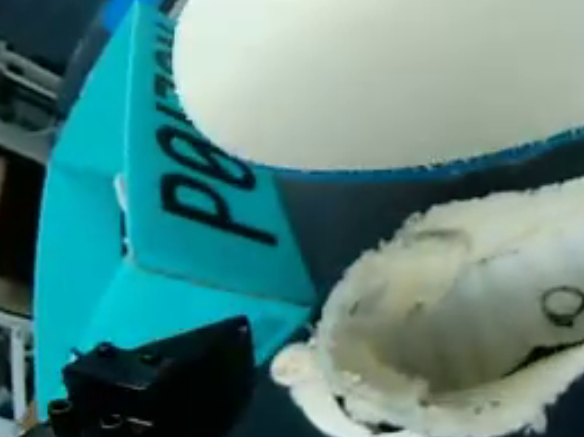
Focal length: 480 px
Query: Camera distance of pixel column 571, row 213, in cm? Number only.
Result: 19.1
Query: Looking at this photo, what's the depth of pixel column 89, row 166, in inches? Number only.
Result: 26.5
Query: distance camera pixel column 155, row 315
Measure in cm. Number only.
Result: 31.0
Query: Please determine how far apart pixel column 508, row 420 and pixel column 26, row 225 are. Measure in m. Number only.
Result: 3.616
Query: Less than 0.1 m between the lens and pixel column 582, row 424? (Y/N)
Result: N.
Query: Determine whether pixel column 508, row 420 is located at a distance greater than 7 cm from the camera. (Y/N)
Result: Y.
